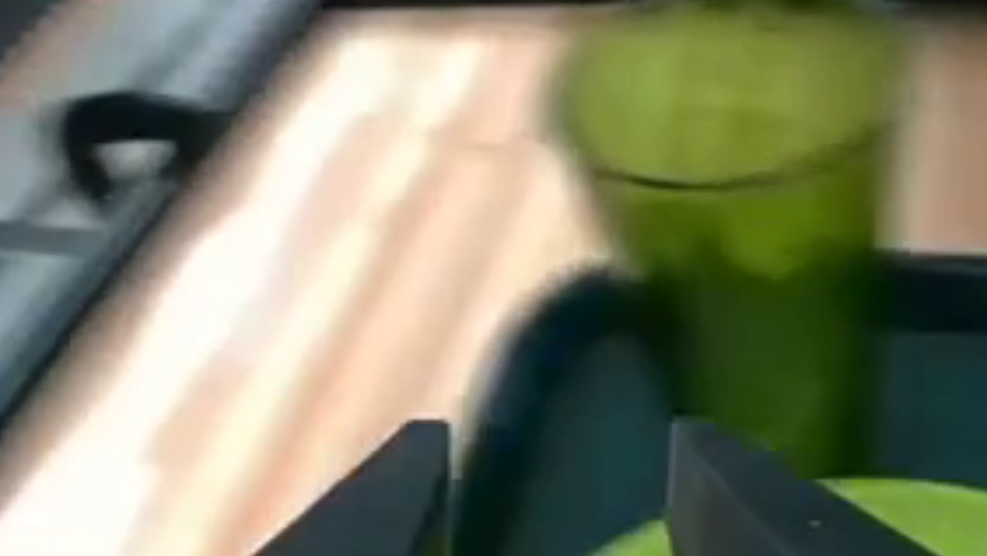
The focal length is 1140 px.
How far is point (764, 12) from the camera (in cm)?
30.1
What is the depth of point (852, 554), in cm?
7.6
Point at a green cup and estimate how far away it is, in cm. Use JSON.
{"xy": [726, 204], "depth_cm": 26.3}
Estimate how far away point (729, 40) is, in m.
0.31
